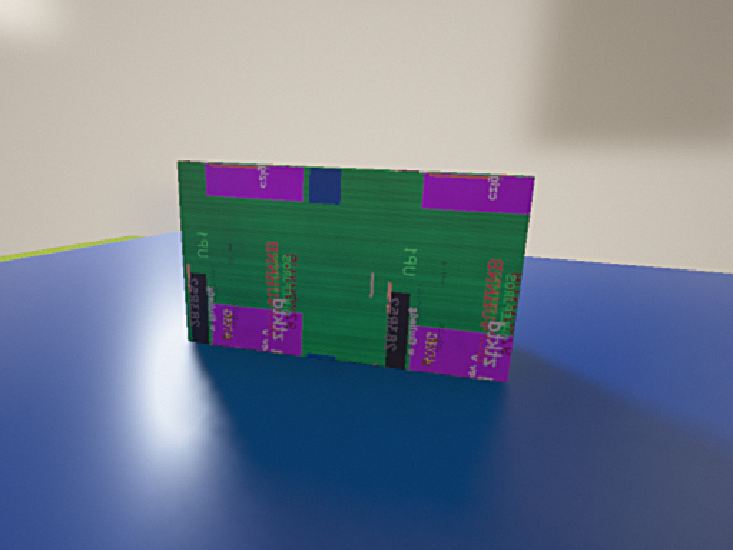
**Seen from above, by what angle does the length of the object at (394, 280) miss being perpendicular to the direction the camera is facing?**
11°.

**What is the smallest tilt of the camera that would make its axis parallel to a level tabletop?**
13°.

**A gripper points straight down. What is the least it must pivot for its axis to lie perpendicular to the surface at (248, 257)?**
90°.

